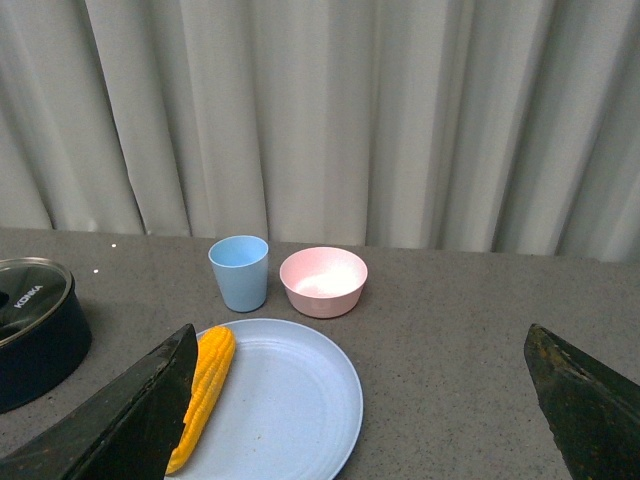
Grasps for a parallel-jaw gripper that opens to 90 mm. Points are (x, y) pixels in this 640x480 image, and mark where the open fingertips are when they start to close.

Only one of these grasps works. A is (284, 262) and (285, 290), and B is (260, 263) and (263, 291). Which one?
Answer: B

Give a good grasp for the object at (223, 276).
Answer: [[207, 285], [276, 277]]

